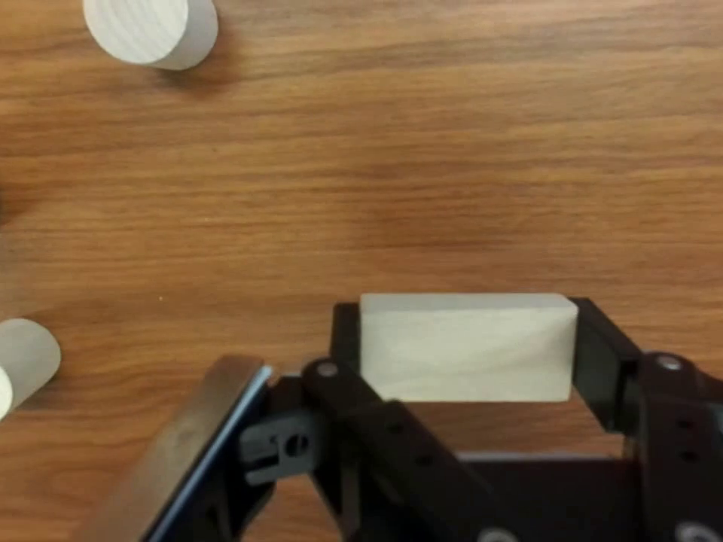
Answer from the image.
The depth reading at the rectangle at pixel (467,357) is 6.1 inches.
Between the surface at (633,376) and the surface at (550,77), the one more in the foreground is the surface at (633,376).
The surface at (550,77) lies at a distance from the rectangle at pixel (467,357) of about 3.9 inches.
